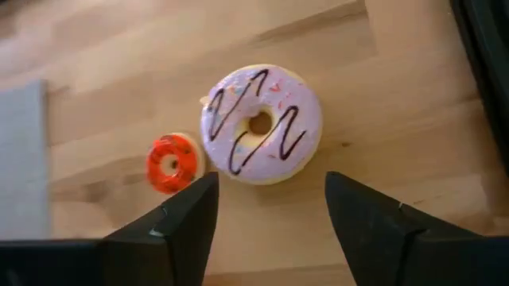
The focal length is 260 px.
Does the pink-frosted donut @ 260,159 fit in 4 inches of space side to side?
Yes.
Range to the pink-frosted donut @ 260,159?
16.1 centimeters.
